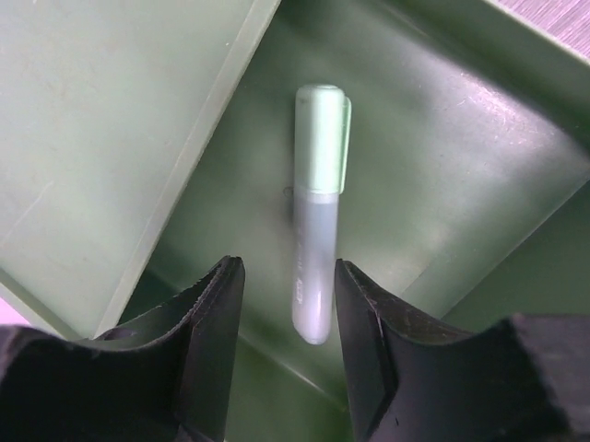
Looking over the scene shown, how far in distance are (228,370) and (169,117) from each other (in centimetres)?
8.2

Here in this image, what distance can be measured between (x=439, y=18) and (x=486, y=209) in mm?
78

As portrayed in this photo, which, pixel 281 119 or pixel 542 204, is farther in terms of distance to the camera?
pixel 281 119

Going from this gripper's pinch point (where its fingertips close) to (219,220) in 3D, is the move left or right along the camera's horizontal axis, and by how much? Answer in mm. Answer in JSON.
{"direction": "left", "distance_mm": 38}

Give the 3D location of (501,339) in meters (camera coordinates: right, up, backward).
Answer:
(0.022, -0.012, -0.038)

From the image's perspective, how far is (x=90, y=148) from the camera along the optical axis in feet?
0.391

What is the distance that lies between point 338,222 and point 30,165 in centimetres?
12.8

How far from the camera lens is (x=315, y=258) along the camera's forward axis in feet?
0.553

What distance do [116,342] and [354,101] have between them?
0.432ft

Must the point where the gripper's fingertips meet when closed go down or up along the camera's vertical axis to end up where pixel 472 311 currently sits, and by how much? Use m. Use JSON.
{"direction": "down", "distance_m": 0.019}

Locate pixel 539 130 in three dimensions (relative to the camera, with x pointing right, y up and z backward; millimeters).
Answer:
(93, 35, -137)

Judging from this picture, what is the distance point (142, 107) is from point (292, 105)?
0.075 metres

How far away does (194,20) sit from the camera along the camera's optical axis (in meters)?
0.095

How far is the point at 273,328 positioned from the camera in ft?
0.680

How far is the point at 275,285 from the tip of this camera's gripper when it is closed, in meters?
0.052

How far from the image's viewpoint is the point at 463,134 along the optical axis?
5.78 inches

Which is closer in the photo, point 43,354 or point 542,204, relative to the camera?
point 43,354

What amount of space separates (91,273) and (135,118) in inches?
2.50

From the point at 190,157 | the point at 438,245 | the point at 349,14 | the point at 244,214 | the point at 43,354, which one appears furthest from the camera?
the point at 244,214

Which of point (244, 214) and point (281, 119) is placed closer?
point (281, 119)

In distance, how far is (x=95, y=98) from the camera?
113mm

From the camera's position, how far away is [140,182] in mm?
116

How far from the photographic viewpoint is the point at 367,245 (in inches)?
6.89

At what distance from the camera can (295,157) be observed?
0.538ft

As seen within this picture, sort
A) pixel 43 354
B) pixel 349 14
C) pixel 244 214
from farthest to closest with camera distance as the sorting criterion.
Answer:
pixel 244 214 > pixel 349 14 > pixel 43 354

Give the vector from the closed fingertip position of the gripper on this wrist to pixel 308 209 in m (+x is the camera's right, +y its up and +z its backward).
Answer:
(0.009, 0.024, -0.012)

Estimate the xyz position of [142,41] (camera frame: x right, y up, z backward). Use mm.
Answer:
(-44, 52, -102)
